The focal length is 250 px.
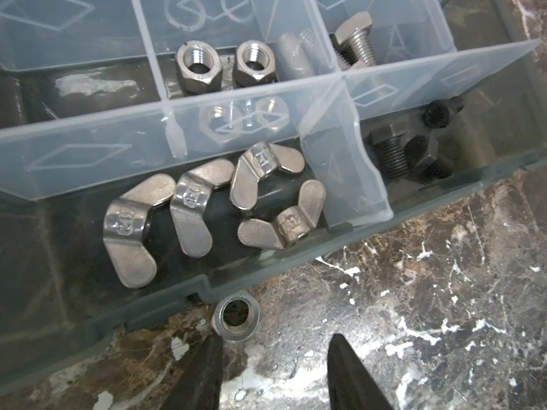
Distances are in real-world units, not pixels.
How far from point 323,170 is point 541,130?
0.483ft

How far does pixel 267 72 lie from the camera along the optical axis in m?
0.152

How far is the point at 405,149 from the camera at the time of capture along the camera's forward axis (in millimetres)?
174

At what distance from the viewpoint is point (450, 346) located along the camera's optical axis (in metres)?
0.164

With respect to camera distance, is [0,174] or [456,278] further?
[456,278]

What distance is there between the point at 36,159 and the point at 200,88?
0.088 metres

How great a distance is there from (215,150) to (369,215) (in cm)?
8.4

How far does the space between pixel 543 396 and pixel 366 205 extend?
0.210 meters

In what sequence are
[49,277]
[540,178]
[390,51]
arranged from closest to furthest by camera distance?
1. [49,277]
2. [390,51]
3. [540,178]

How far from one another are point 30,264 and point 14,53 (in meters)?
0.093

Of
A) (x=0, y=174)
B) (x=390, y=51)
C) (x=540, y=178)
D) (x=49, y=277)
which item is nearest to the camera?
(x=0, y=174)

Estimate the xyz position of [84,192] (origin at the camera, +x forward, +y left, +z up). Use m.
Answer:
(0.126, 0.095, 0.006)

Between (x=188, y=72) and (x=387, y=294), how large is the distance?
0.175 meters

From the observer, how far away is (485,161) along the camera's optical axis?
0.193 m

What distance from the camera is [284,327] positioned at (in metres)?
0.141

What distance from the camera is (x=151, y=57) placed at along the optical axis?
9.1 centimetres

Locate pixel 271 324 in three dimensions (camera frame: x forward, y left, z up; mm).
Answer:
(140, 1, -63)

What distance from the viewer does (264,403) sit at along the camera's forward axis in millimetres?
132

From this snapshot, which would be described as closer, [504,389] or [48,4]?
[48,4]

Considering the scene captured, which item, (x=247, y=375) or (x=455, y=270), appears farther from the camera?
(x=455, y=270)

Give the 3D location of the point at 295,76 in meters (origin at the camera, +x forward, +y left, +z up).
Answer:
(0.144, -0.013, 0.069)

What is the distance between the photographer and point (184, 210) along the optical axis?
12.2 cm

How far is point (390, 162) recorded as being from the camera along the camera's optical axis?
16.2cm
